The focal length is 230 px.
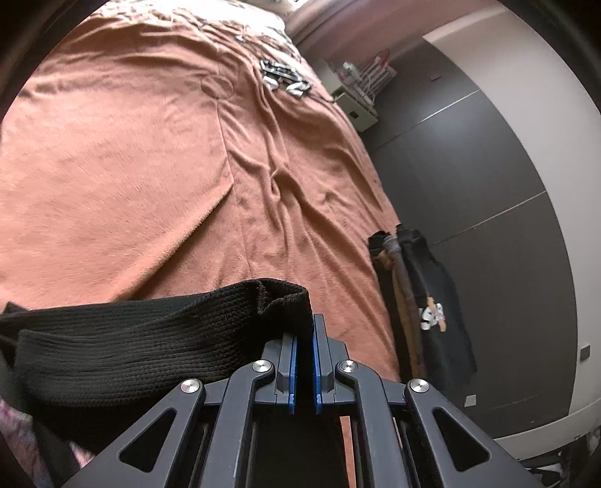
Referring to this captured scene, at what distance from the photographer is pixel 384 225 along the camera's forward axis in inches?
18.50

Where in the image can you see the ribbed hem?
(149, 338)

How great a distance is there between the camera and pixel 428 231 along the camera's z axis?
3.904 feet

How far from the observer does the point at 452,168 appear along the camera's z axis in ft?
3.42

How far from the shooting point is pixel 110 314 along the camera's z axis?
0.10 m

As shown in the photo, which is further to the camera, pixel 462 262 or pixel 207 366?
pixel 462 262

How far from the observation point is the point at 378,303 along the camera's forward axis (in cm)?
33.3

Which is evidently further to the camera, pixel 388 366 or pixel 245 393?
pixel 388 366

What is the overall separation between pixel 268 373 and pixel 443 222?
134.8 centimetres

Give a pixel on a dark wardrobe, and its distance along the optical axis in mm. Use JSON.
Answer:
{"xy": [469, 169], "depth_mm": 970}

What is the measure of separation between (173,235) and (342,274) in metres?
0.21

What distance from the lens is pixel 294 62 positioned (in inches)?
17.34

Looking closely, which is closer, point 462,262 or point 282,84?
point 282,84

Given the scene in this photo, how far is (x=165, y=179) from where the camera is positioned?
0.589 feet

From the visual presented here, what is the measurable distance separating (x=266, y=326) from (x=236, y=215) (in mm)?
145

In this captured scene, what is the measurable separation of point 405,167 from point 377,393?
1.45 metres

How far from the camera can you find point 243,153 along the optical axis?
259 mm

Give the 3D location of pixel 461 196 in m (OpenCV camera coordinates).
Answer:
(0.883, -0.354, 1.031)

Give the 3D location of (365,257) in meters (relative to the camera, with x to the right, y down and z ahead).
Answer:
(0.096, -0.004, 0.344)
